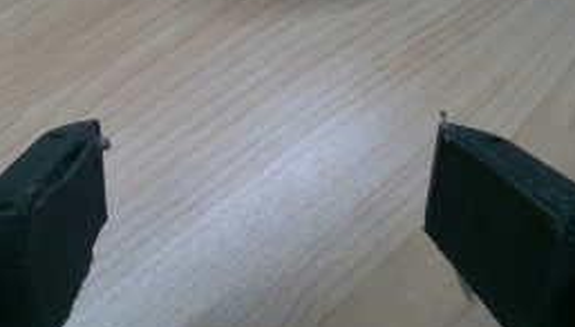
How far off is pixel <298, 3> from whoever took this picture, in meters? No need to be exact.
Close to 0.20 m.
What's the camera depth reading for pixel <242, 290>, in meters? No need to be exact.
Depth: 0.13 m.
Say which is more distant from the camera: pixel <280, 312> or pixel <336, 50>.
I think pixel <336, 50>.
